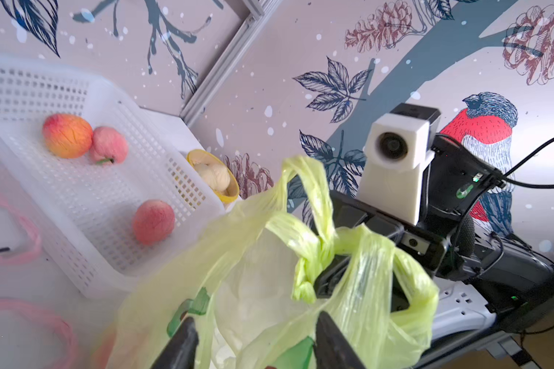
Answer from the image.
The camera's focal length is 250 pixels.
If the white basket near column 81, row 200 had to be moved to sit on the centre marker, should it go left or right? right
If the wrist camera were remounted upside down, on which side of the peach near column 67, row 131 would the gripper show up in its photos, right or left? left
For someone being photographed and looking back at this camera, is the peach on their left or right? right
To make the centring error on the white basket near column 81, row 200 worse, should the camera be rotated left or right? right
